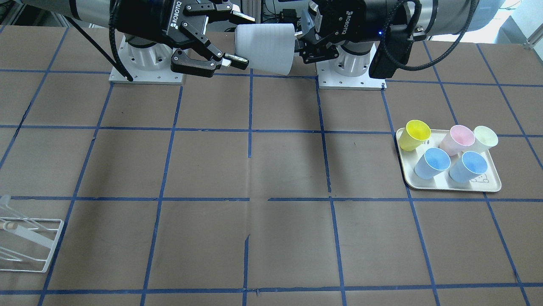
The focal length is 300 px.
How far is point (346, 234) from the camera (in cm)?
81.4
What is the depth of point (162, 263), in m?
0.752
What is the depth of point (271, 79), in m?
1.088
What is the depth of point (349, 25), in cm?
43.3
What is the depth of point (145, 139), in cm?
93.7
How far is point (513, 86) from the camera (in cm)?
111.6
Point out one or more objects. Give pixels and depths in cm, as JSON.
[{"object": "wooden rack dowel", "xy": [7, 225], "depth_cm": 61.3}, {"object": "pale green plastic cup", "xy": [485, 139], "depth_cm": 92.9}, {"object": "cream plastic tray", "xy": [488, 179], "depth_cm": 91.2}, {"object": "blue cup", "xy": [472, 165], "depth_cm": 88.8}, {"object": "yellow plastic cup", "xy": [415, 133], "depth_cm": 94.5}, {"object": "pink plastic cup", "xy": [460, 137], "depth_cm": 93.7}]
